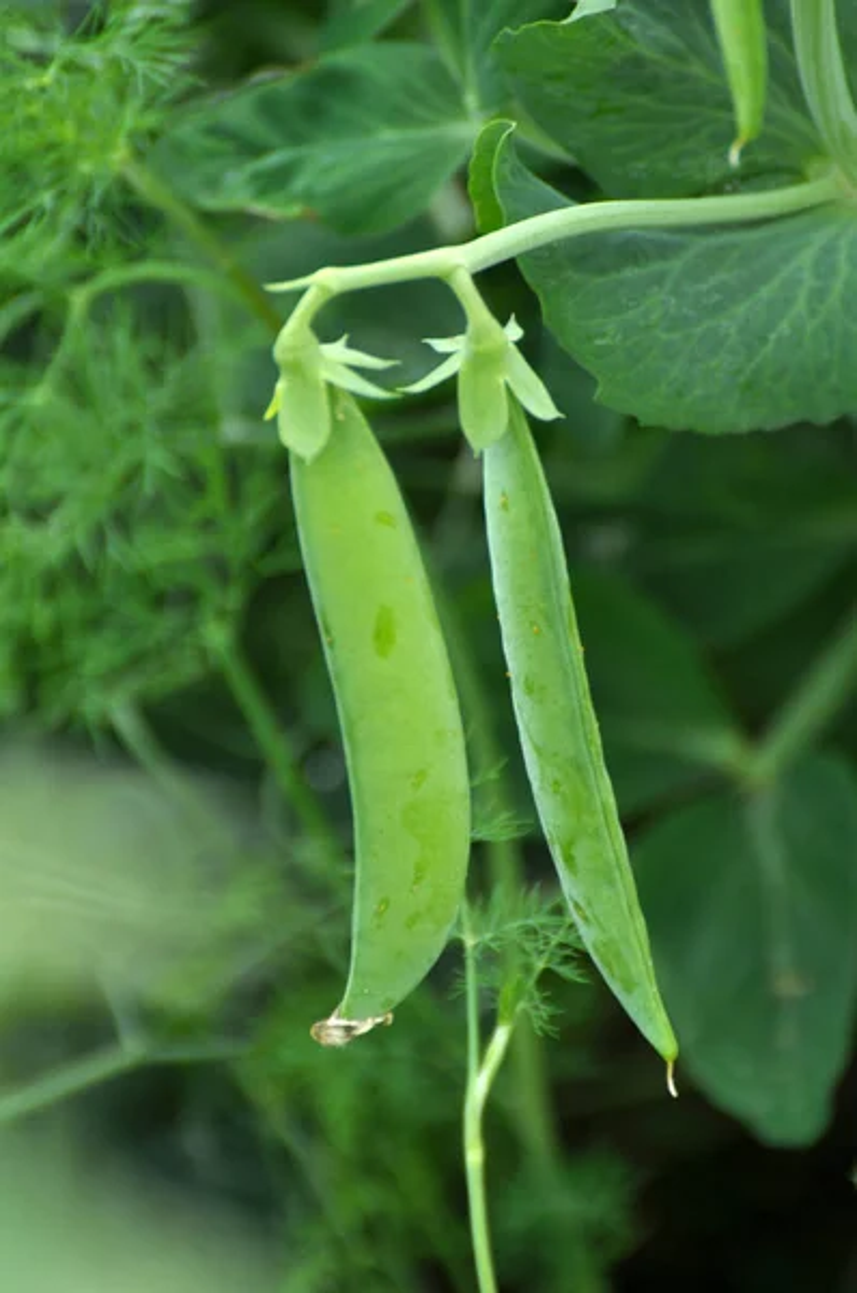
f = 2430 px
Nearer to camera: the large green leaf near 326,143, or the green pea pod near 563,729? The green pea pod.
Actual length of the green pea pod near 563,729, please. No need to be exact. 0.07 m.
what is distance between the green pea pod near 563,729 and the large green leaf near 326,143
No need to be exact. 0.12 m.
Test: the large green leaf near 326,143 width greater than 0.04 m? No.
